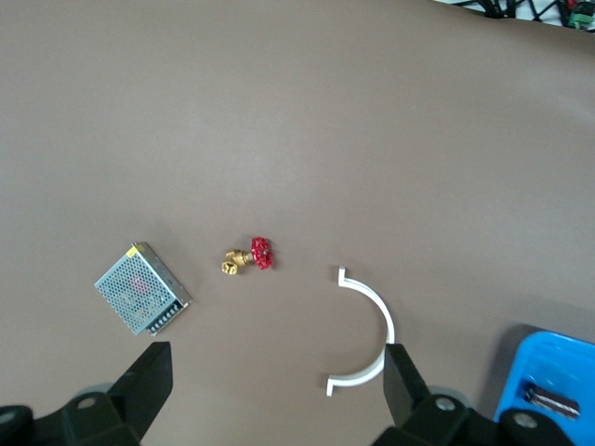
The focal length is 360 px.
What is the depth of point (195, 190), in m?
0.592
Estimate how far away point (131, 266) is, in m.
0.577
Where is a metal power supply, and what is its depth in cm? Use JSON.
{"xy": [139, 287], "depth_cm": 58.0}
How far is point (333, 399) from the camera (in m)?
0.575
